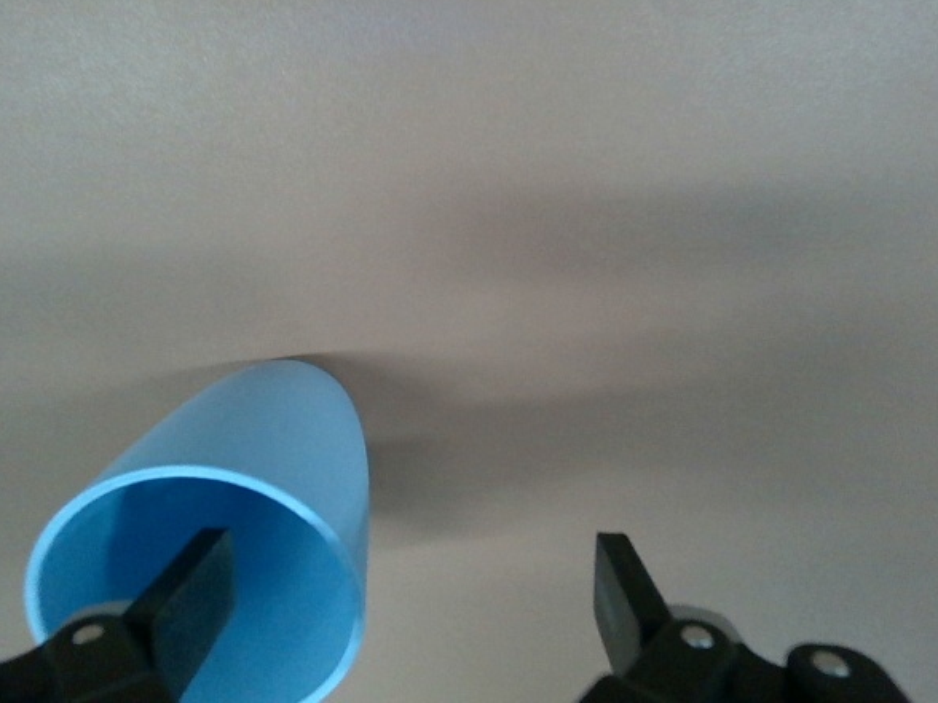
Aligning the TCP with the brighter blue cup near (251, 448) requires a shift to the left.
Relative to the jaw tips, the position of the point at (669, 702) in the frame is lower.
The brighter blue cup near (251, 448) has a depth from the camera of 15.5 centimeters.
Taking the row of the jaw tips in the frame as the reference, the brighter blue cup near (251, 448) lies above it.
